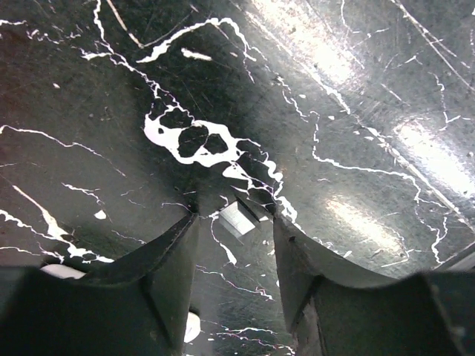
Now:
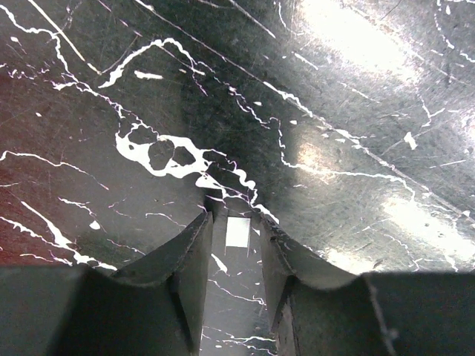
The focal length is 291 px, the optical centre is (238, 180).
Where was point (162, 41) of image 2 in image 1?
[219, 20]
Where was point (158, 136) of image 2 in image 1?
[193, 121]
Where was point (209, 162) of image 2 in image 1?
[242, 152]
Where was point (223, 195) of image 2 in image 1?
[249, 186]
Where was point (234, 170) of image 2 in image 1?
[265, 162]
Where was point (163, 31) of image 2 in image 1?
[222, 10]
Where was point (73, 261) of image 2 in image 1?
[66, 255]
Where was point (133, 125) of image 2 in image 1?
[168, 107]
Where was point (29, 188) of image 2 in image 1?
[26, 171]
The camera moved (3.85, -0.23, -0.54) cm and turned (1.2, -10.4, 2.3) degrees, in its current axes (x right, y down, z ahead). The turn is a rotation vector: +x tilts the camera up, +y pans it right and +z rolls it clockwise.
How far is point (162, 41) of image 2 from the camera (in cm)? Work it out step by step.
Same point in image 1: (219, 20)
Lens distortion: small
With the camera's turn undone = (219, 20) rotated by (-1.2, 10.4, -2.3) degrees = (266, 27)
Shift in x = 266 - 162 = 104 px
Pixels from centre = 266 - 238 = 28 px
Depth = (focal length * move right - pixels from centre * move ahead) / shift = (291 * 3.85 - 28 * (-0.54)) / 104 = (1120.35 - (-15.12)) / 104 = 1135.47 / 104 = 10.9 cm
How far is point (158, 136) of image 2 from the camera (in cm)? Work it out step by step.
Same point in image 1: (193, 121)
Lens distortion: small
With the camera's turn undone = (193, 121) rotated by (-1.2, 10.4, -2.3) degrees = (244, 129)
Shift in x = 244 - 158 = 86 px
Pixels from centre = 244 - 238 = 6 px
Depth = (focal length * move right - pixels from centre * move ahead) / shift = (291 * 3.85 - 6 * (-0.54)) / 86 = (1120.35 - (-3.24)) / 86 = 1123.59 / 86 = 13.1 cm
